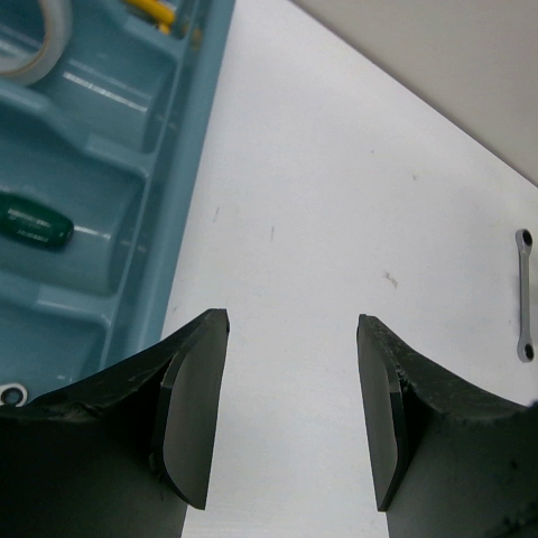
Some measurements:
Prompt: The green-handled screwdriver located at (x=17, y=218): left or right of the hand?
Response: Left.

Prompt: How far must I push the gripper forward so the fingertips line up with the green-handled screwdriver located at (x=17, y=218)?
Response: 14 cm.

